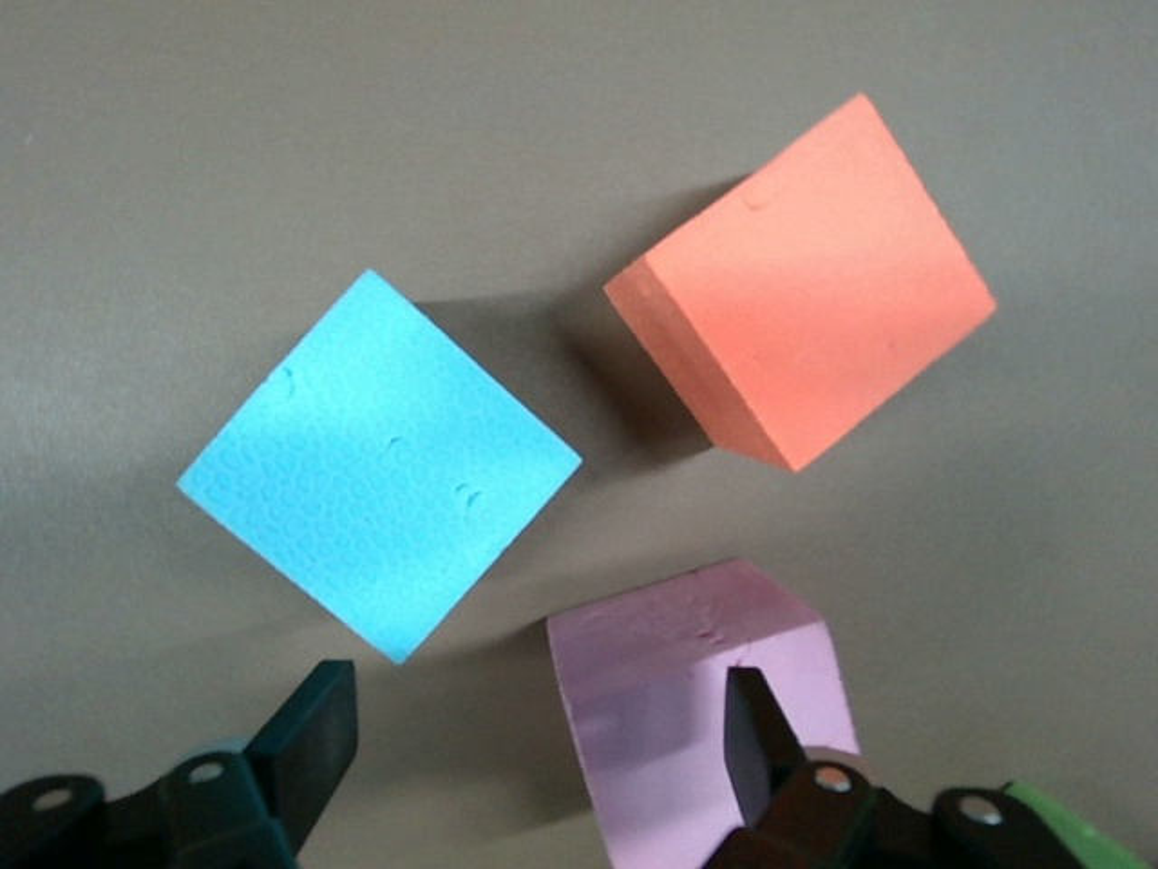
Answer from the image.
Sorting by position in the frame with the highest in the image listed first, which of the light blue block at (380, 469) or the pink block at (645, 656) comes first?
the light blue block

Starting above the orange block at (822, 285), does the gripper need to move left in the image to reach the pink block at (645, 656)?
yes

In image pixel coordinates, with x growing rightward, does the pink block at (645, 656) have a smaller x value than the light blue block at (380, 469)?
no

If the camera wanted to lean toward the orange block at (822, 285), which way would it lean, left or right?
right

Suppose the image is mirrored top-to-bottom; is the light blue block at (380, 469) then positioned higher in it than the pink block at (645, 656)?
no

